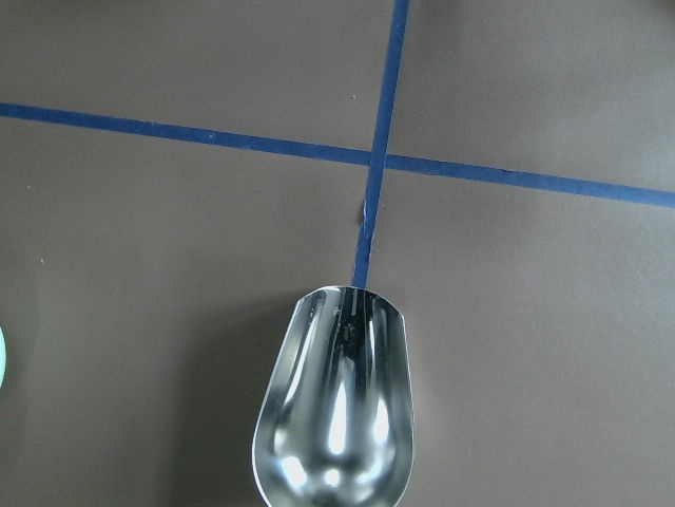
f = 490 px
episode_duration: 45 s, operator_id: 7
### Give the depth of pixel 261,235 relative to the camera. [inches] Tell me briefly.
About 13.4 inches.

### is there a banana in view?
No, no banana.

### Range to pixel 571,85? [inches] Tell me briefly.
13.0 inches from the camera.

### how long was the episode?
The episode lasted 45 s.

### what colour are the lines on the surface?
Blue.

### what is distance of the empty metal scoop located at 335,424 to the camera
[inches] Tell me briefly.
It's roughly 12.2 inches from the lens.

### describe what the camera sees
A shiny metal scoop sits over a grey-brown surface marked with crossing blue lines, with a sliver of something pale at the left edge.

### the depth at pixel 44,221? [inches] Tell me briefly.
13.8 inches, roughly.

